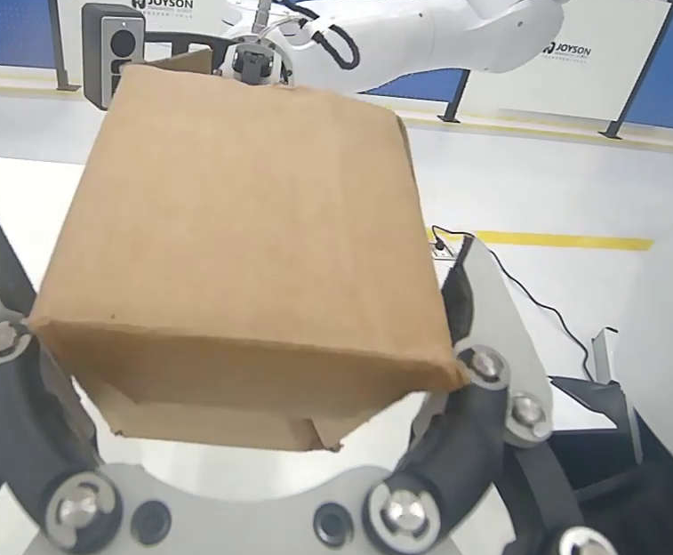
So is the spot at pixel (2, 146) further from the camera than 110 centimeters, would you say? Return a boolean.
Answer:
True
More than 200 centimeters between the camera and the spot at pixel (619, 101)? Return a boolean.
Answer:
True
Which is farther away in this picture, the spot at pixel (158, 287) or the spot at pixel (363, 156)? Answer in a sentence.
Answer:
Ranking the spot at pixel (158, 287) and the spot at pixel (363, 156) by depth, the farther comes out as the spot at pixel (363, 156).
Which of these two is further from the camera: the spot at pixel (284, 287), the spot at pixel (115, 484)? Answer in a sentence.
Answer:
Between the spot at pixel (284, 287) and the spot at pixel (115, 484), the object deeper in the scene is the spot at pixel (284, 287).
Give the 3D distance separating the spot at pixel (115, 484) and the spot at pixel (158, 287). Answer in a sentence.
Answer:
The actual distance between the spot at pixel (115, 484) and the spot at pixel (158, 287) is close to 3.2 centimeters.
I'd like the distance from the camera to the spot at pixel (66, 361). Answer in a sentence.
Answer:
In this image, the depth of the spot at pixel (66, 361) is roughly 7.8 centimeters.
Distance from the spot at pixel (66, 361) to the spot at pixel (363, 156)? Answer in a sentence.
Answer:
The actual distance between the spot at pixel (363, 156) and the spot at pixel (66, 361) is close to 8.2 centimeters.
